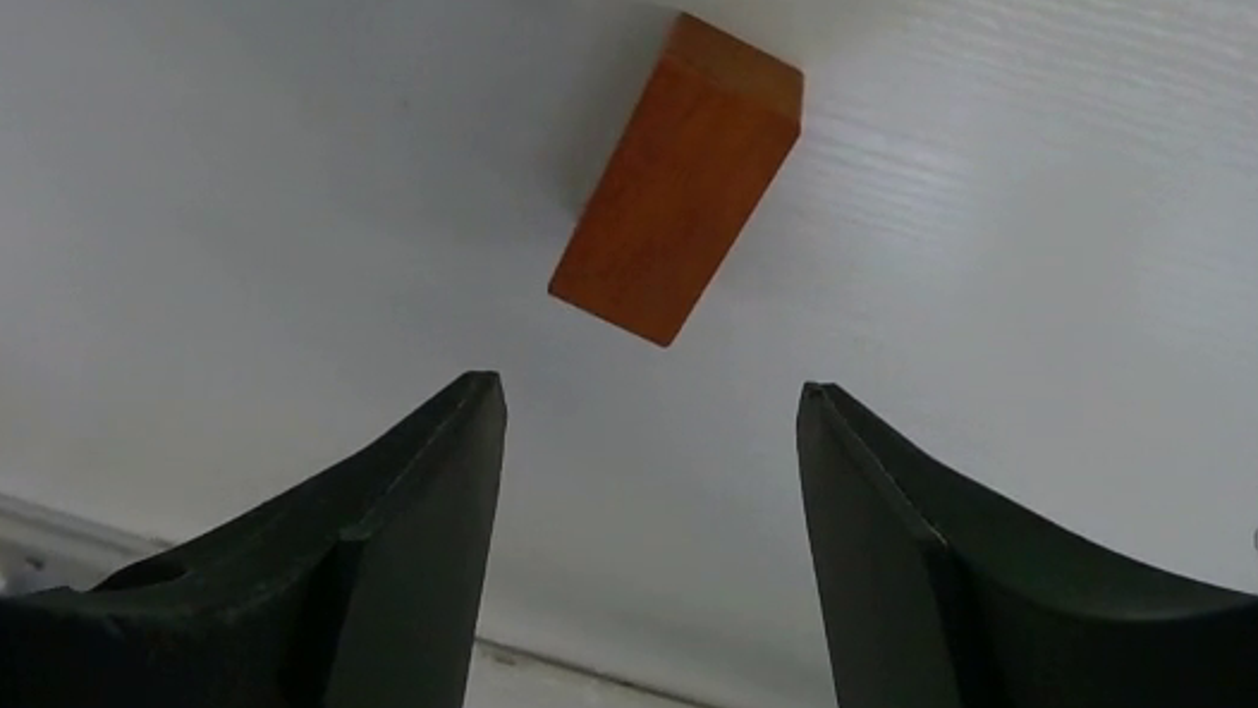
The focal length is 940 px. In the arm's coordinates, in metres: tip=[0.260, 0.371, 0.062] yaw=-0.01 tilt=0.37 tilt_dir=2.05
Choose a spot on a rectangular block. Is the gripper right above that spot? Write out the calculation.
Rectangular block: at (716, 125)
Spot straight below the gripper: (688, 244)
Gap right in the image ~ 0.005 m
Gap up in the image ~ 0.026 m
Image right, in the arm's axes = (cos(yaw), sin(yaw)) = (cos(-0.01), sin(-0.01)) = (1.000, -0.010)
Image up, in the arm's axes = (-sin(yaw), cos(yaw)) = (0.010, 1.000)
Move = gap right * image right + gap up * image up = 0.005 * (1.000, -0.010) + 0.026 * (0.010, 1.000) = (0.005, 0.026) m
Goal = tip + move = (0.260, 0.371) + (0.005, 0.026) = (0.265, 0.397) m
Length of the move = sqrt(0.005**2 + 0.026**2) = 0.026 m
Lined up (within 0.02 m)? 0.026 >= 0.02, so no
